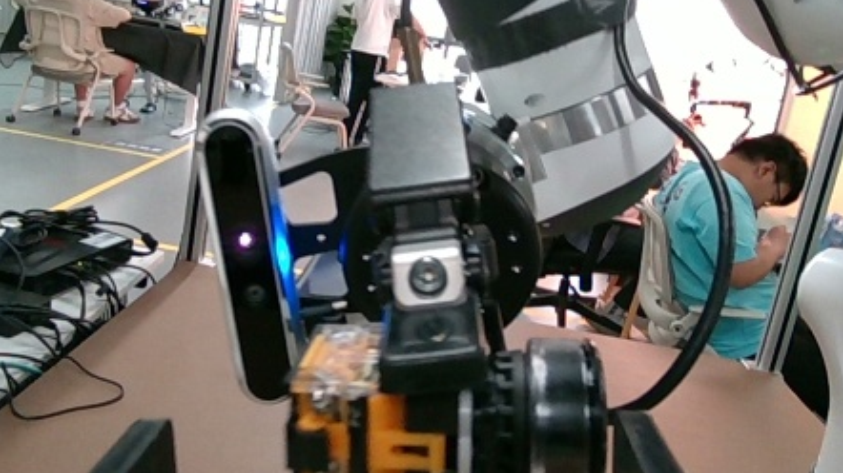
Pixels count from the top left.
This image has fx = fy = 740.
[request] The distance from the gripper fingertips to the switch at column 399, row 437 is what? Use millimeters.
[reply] Estimated at 6 mm.
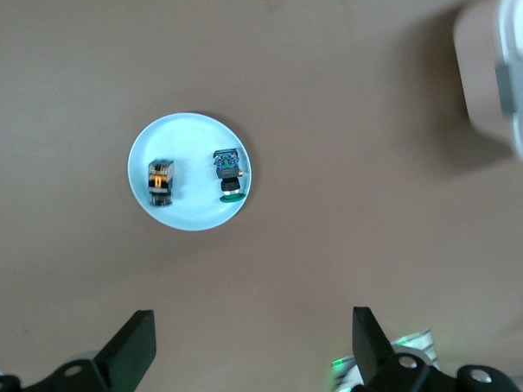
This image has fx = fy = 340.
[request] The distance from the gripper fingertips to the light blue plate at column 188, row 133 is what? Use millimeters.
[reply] Estimated at 389 mm.
